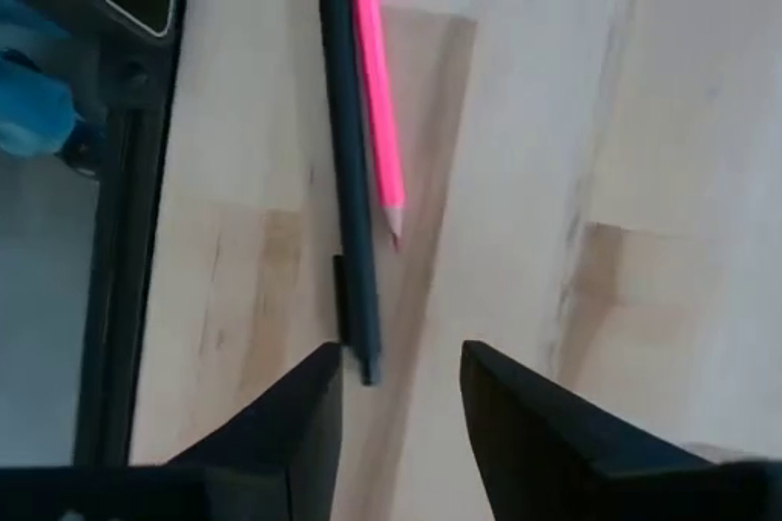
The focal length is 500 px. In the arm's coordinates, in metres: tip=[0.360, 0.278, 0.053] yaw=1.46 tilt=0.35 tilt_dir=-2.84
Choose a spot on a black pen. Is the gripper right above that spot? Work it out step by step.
Black pen: at (356, 290)
Where the gripper would land: (417, 327)
Gap right in the picture ≈ -0.019 m
Gap up in the picture ≈ 0.012 m
Picture right, in the arm's axes = (cos(yaw), sin(yaw)) = (cos(1.46), sin(1.46)) = (0.111, 0.994)
Picture up, in the arm's axes = (-sin(yaw), cos(yaw)) = (-0.994, 0.111)
Move = gap right × picture right + gap up × picture up = -0.019 × (0.111, 0.994) + 0.012 × (-0.994, 0.111) = (-0.014, -0.018) m
Goal = tip + move = (0.360, 0.278) + (-0.014, -0.018) = (0.346, 0.260) m
Distance to move = √((-0.014)² + (-0.018)²) = 0.023 m
Lined up (within 0.02 m)? 0.023 ≥ 0.02, so no
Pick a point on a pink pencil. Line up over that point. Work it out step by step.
Pink pencil: at (393, 175)
Where the gripper would land: (417, 327)
Gap right in the picture ≈ -0.007 m
Gap up in the picture ≈ 0.048 m
Picture right, in the arm's axes = (cos(yaw), sin(yaw)) = (cos(1.46), sin(1.46)) = (0.111, 0.994)
Picture up, in the arm's axes = (-sin(yaw), cos(yaw)) = (-0.994, 0.111)
Move = gap right × picture right + gap up × picture up = -0.007 × (0.111, 0.994) + 0.048 × (-0.994, 0.111) = (-0.048, -0.002) m
Goal = tip + move = (0.360, 0.278) + (-0.048, -0.002) = (0.312, 0.276) m
Distance to move = √((-0.048)² + (-0.002)²) = 0.048 m
Lined up to begin with (within 0.02 m)? 0.048 ≥ 0.02, so no
